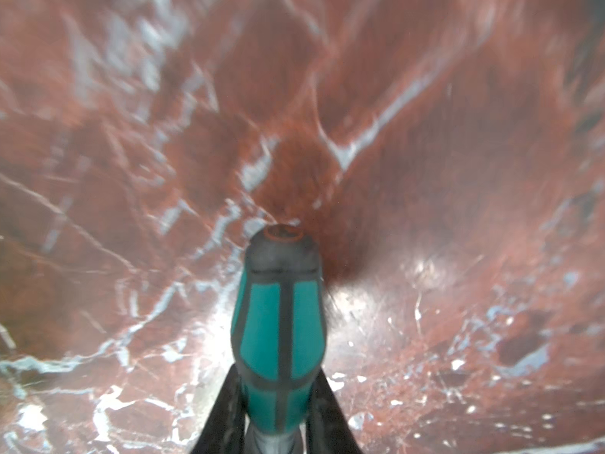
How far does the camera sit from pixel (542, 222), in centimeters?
around 9.1 centimeters

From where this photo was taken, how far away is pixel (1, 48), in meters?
around 0.068 meters

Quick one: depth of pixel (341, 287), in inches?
around 3.8 inches

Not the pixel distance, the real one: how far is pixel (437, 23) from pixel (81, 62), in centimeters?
around 10.1 centimeters

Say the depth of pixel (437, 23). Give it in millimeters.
around 72 millimeters

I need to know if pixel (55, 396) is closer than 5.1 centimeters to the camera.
no

